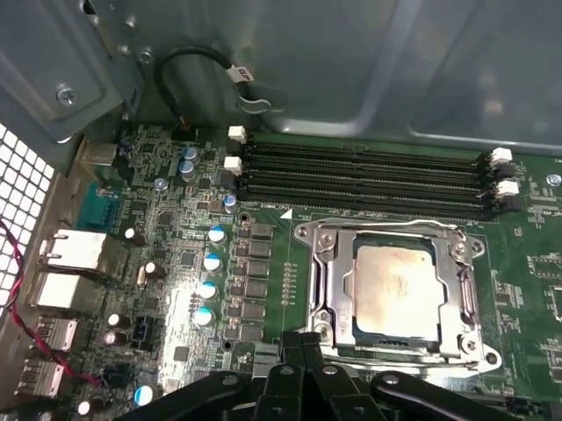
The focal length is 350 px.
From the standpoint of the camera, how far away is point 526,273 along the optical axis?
0.182 metres

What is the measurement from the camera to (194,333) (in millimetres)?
167

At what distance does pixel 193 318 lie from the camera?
0.556 feet

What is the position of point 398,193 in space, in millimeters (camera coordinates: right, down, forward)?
(67, -12, 195)

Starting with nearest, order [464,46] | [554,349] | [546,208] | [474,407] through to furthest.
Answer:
1. [474,407]
2. [464,46]
3. [554,349]
4. [546,208]

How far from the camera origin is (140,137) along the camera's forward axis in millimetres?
209

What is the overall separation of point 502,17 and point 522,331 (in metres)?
0.144

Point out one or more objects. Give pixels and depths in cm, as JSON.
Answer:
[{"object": "cpu cover", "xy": [330, 273], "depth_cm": 17.4}]

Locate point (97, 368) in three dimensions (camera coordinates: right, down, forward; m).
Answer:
(-0.084, 0.072, 0.160)

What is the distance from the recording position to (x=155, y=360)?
0.162 meters

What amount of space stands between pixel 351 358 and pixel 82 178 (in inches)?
6.27

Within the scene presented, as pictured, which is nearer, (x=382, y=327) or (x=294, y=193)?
(x=382, y=327)

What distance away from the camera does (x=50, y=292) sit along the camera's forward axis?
146 millimetres

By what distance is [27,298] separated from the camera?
0.144 m

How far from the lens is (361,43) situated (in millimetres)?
153

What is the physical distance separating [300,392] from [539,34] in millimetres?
163

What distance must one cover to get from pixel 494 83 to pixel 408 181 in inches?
2.49

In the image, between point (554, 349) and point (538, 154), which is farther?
point (538, 154)
